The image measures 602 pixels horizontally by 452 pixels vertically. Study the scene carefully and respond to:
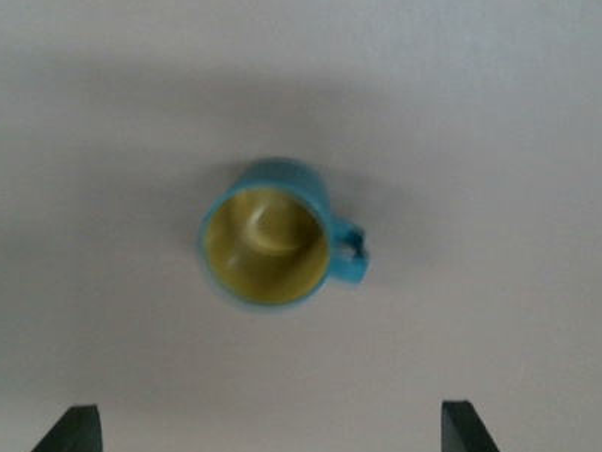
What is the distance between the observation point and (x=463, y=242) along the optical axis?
433 mm

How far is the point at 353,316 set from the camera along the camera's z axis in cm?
45.7

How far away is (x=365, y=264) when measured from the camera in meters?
0.40

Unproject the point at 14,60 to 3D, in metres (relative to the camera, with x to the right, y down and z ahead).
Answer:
(-0.209, -0.121, 0.417)

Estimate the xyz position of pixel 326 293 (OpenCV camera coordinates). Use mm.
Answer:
(20, 52, 452)

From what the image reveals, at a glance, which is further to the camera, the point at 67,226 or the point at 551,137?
the point at 67,226

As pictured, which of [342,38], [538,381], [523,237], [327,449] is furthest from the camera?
[327,449]

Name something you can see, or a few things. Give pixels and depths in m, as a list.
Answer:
- table (269, 424): 0.489 m

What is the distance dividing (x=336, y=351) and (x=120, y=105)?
25.2 cm

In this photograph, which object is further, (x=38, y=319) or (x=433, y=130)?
(x=38, y=319)

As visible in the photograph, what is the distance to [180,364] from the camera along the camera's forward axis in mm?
479

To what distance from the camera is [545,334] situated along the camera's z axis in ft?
1.47

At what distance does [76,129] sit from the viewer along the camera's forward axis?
42.9cm

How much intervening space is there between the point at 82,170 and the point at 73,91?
59 millimetres

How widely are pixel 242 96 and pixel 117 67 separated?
0.09 metres

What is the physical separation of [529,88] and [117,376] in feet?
1.29

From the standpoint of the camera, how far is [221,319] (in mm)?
465

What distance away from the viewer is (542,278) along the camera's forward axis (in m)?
0.44
